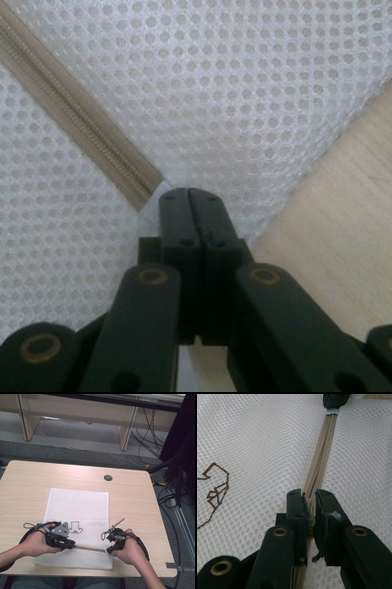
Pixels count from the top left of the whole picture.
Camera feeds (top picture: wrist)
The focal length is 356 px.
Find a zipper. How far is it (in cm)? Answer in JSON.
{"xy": [56, 98], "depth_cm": 11.3}
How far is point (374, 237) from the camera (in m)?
0.108
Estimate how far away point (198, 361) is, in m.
0.103
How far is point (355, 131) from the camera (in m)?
0.108
